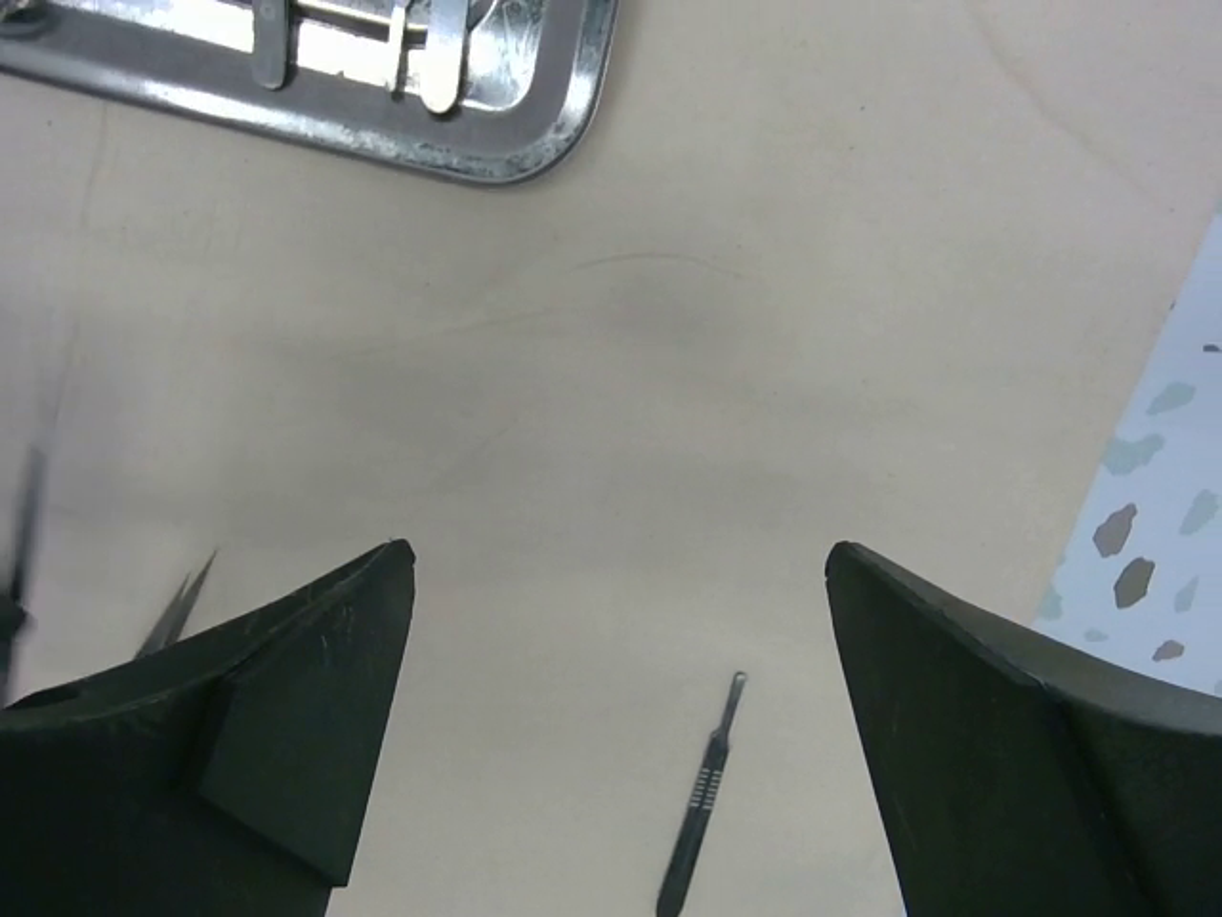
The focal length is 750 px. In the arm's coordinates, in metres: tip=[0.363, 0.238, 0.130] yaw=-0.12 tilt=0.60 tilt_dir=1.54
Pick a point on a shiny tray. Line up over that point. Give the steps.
Shiny tray: at (176, 56)
Where the gripper would land: (643, 430)
Gap right in the image ≈ -0.141 m
Gap up in the image ≈ 0.116 m
Image right, in the arm's axes = (cos(yaw), sin(yaw)) = (cos(-0.12), sin(-0.12)) = (0.993, -0.120)
Image up, in the arm's axes = (-sin(yaw), cos(yaw)) = (0.120, 0.993)
Move = gap right × image right + gap up × image up = -0.141 × (0.993, -0.120) + 0.116 × (0.120, 0.993) = (-0.126, 0.132) m
Goal = tip + move = (0.363, 0.238) + (-0.126, 0.132) = (0.237, 0.370) m
Length of the move = √((-0.126)² + 0.132²) = 0.182 m
Lined up to begin with (within 0.02 m)? 0.182 ≥ 0.02, so no
